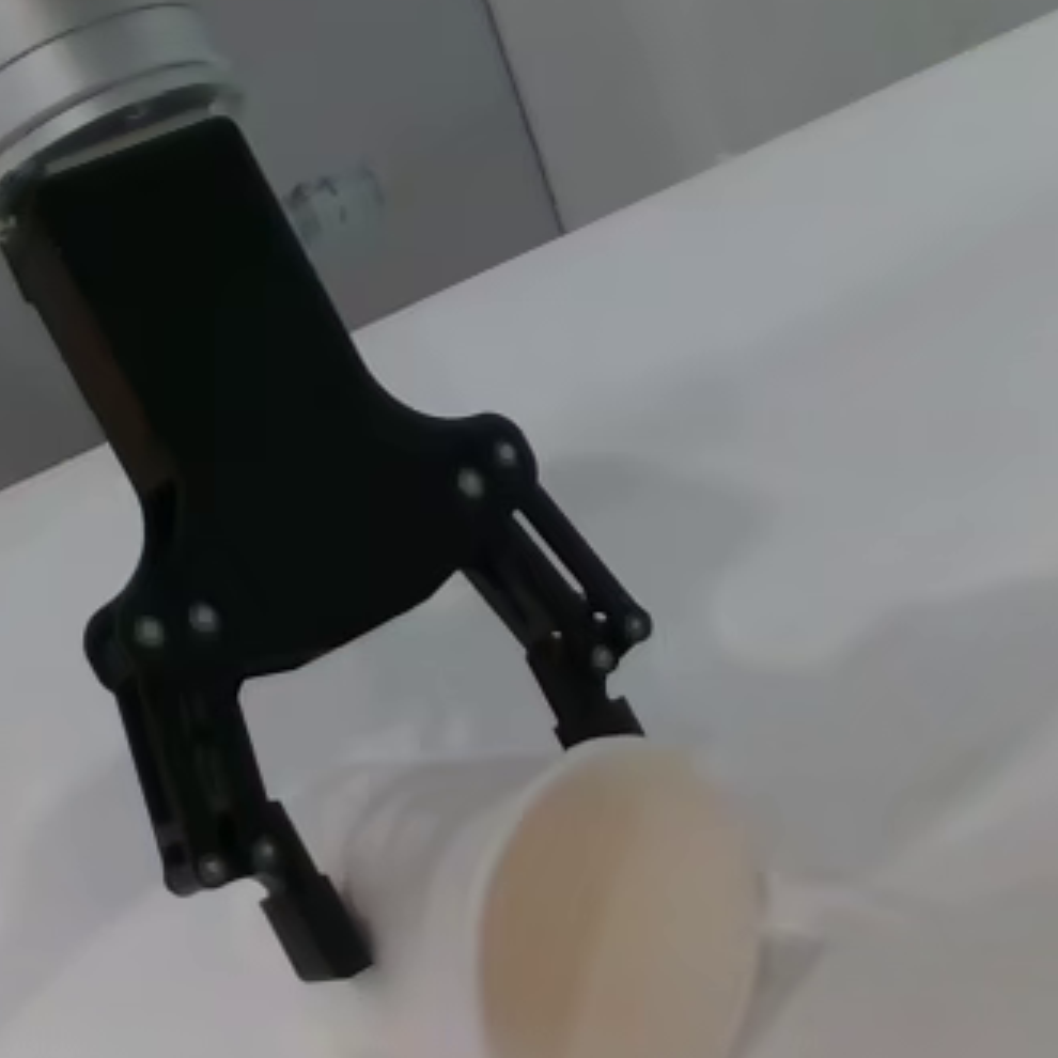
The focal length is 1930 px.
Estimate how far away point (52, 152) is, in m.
0.319
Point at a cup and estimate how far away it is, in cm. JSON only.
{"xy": [559, 908], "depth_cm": 32.7}
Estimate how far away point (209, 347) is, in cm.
32.9
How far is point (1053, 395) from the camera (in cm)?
53.9
